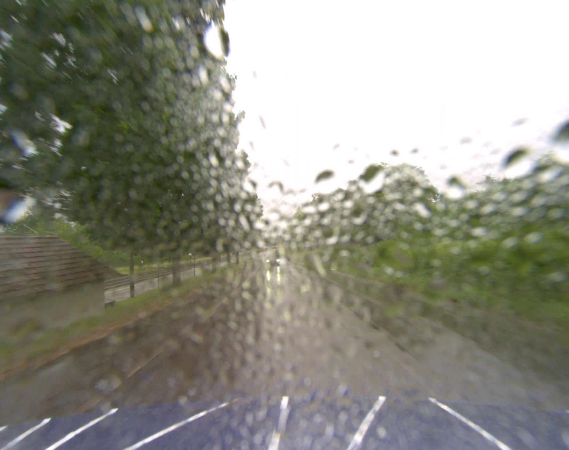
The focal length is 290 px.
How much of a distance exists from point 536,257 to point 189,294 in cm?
1007

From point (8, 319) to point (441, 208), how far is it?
33.7m

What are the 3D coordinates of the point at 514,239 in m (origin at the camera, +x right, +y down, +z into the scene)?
(8.02, 0.53, 9.92)

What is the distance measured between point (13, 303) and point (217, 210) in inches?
345

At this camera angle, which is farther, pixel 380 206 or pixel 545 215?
pixel 380 206

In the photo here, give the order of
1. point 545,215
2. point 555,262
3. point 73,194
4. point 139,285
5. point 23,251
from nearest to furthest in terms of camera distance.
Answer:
point 555,262, point 73,194, point 23,251, point 545,215, point 139,285

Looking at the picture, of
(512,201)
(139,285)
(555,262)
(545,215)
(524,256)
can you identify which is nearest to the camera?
(555,262)

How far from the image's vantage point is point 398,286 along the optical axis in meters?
12.3

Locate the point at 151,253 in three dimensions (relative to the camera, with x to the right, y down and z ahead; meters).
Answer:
(-5.65, 1.23, 12.10)

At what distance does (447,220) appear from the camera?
26.4 m

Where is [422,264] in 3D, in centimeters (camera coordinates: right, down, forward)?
(586, 172, 1203)

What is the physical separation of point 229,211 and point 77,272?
272 inches

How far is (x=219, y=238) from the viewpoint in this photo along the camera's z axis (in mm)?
23183

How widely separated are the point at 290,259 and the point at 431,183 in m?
32.8

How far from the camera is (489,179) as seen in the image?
27.5 meters

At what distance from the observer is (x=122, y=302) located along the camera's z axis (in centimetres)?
2082

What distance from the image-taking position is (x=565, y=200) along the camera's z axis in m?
13.9

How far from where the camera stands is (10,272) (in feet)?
30.5

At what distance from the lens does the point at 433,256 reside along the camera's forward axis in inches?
458

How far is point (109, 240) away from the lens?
13.1m

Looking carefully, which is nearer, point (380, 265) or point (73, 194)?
point (73, 194)

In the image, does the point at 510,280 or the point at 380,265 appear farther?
the point at 380,265

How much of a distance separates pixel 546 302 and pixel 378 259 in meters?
11.9
